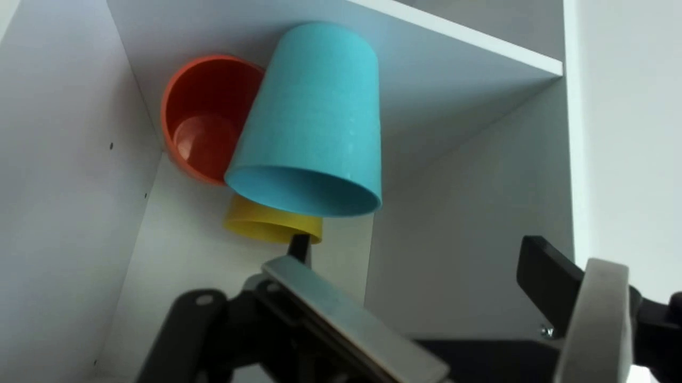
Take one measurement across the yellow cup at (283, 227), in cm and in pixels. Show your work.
Actual size ~ 7.2 cm
Edges: (227, 212), (321, 237)
Size in the image = sqrt((321 - 227)**2 + (237 - 212)**2) = 97 px
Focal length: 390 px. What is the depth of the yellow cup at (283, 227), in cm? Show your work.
Depth = focal length * actual size / size in the image = 390 * 7.2 / 97 = 28.9 cm
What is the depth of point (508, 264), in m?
0.225
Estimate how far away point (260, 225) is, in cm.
31.9
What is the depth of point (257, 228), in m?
0.321
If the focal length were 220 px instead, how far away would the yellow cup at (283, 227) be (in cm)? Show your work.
Depth = focal length * actual size / size in the image = 220 * 7.2 / 97 = 16.3 cm
